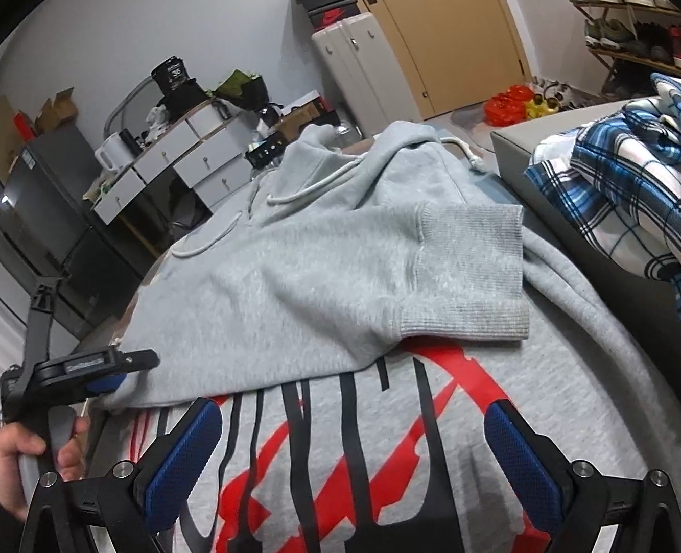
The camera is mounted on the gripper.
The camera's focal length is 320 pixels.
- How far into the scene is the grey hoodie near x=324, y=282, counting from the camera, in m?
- 0.25 m
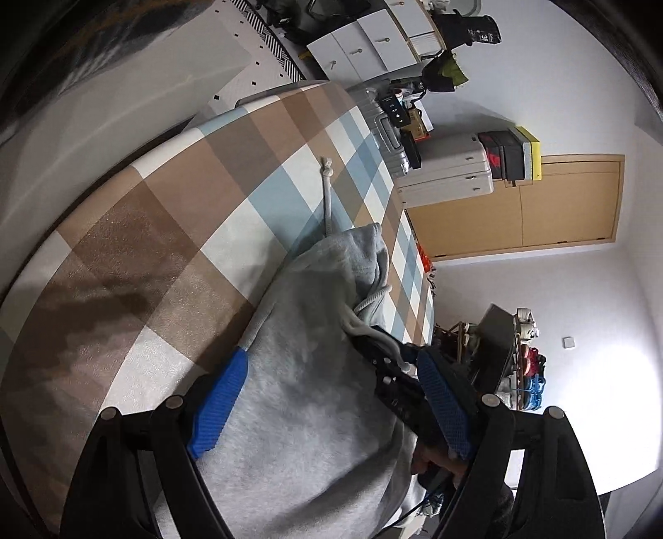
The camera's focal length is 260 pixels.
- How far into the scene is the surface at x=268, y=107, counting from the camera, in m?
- 0.21 m
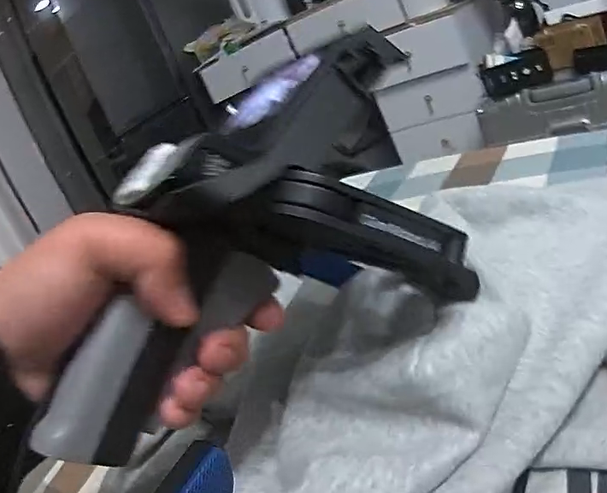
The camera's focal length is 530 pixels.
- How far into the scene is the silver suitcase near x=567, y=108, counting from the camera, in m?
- 1.12 m
